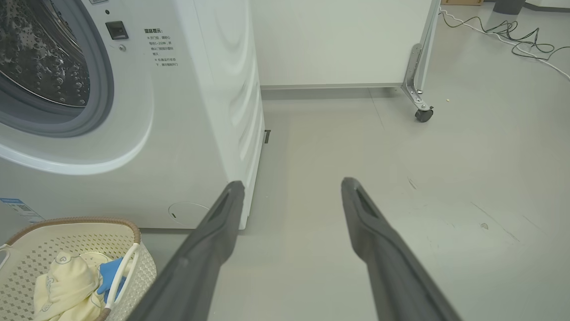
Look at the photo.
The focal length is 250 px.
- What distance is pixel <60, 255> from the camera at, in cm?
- Along the camera's viewing axis, pixel <60, 255> is 45.7 centimeters out.
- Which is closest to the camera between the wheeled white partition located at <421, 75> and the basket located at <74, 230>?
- Comparing how far the wheeled white partition located at <421, 75> and the basket located at <74, 230> are from the camera, the nearer is the basket.
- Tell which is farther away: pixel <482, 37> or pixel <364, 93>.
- Of pixel <482, 37> and pixel <364, 93>, the one sitting further away is pixel <482, 37>.
